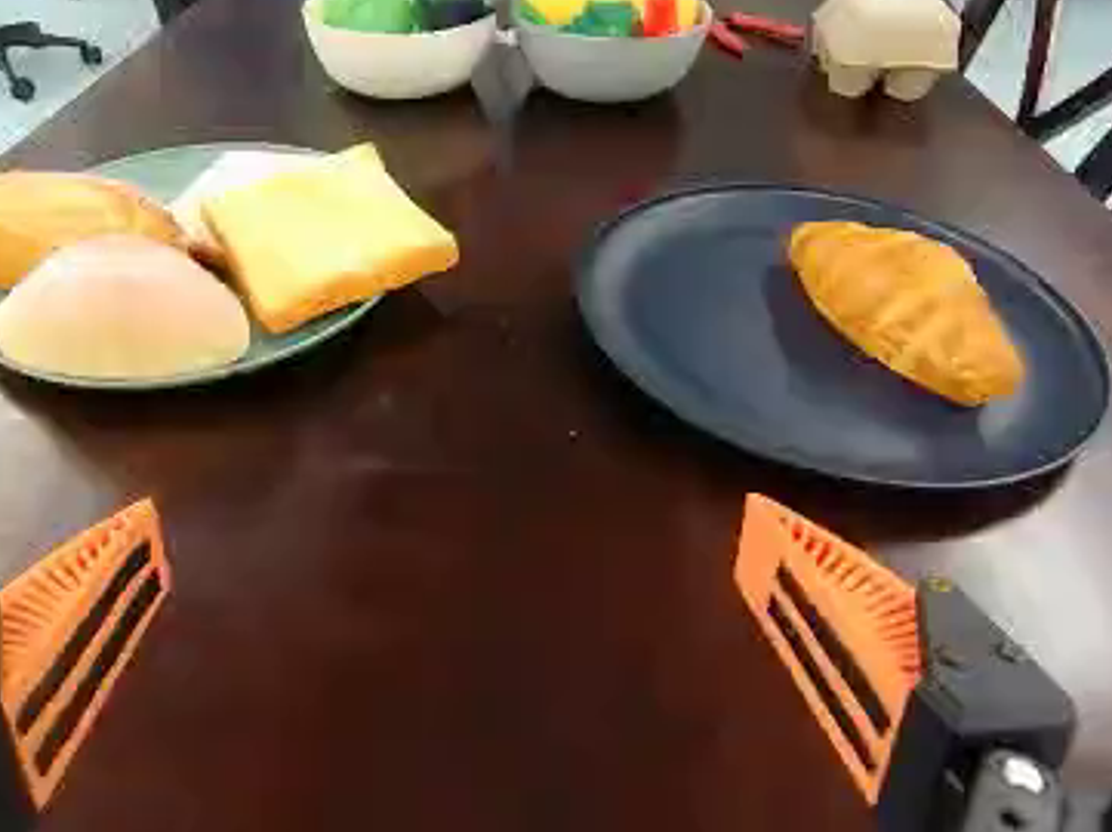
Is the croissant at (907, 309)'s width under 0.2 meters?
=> Yes
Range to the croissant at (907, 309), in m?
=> About 0.354 meters
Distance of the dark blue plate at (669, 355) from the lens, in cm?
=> About 37.1 centimeters
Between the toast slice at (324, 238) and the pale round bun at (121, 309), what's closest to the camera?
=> The pale round bun
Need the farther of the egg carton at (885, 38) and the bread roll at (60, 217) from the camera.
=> The egg carton
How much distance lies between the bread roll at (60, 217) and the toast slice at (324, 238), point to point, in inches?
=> About 5.4 inches
